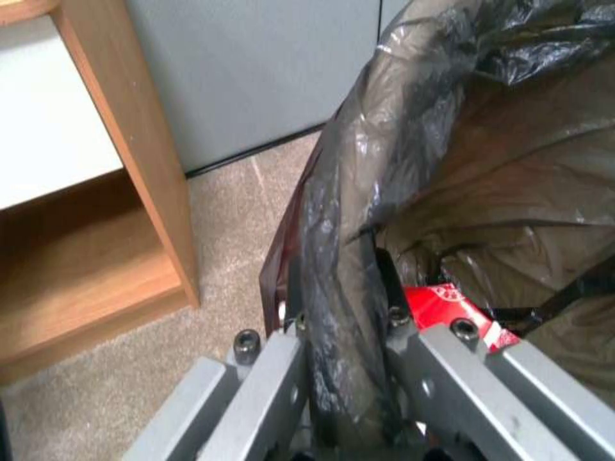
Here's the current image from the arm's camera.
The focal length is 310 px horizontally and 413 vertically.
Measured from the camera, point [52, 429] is 20.9 inches away.
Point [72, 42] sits 11.8 inches from the camera.
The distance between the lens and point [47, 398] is 21.9 inches.
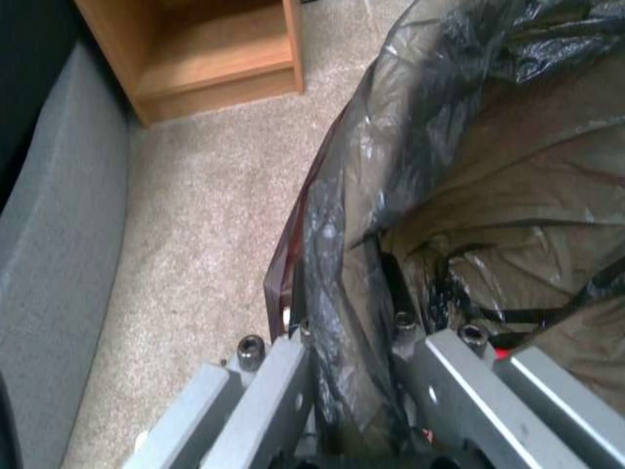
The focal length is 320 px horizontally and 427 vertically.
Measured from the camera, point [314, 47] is 32.4 inches away.
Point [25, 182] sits 17.7 inches from the camera.
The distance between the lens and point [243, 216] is 24.3 inches.
